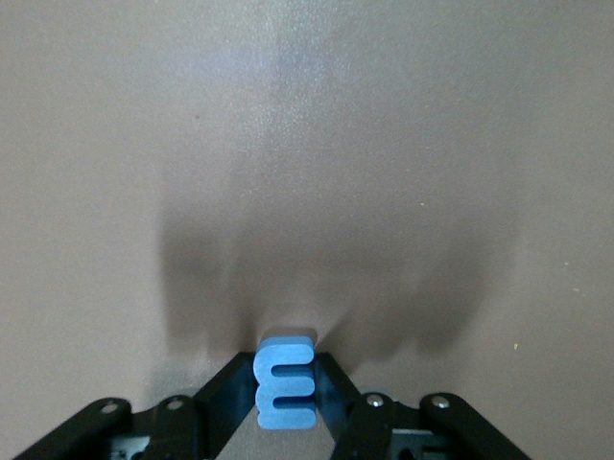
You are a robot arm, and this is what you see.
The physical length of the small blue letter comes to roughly 4 cm.
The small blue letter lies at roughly 14 cm from the camera.
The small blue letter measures 2 cm across.
